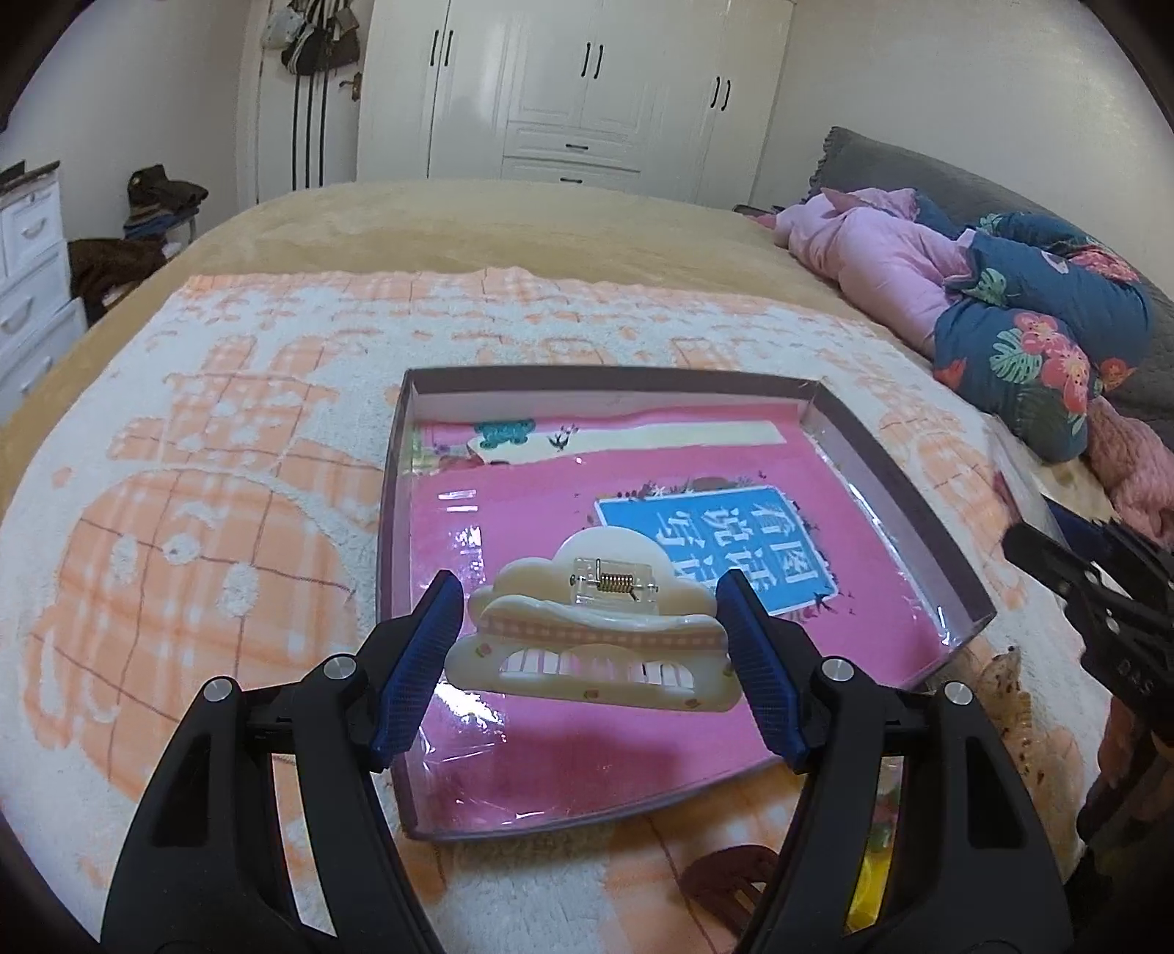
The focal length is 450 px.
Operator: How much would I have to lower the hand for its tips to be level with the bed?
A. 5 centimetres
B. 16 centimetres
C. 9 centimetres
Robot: A. 5 centimetres
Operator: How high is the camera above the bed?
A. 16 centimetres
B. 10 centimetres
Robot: A. 16 centimetres
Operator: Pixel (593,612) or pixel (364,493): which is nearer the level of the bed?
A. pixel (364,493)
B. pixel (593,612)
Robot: A. pixel (364,493)
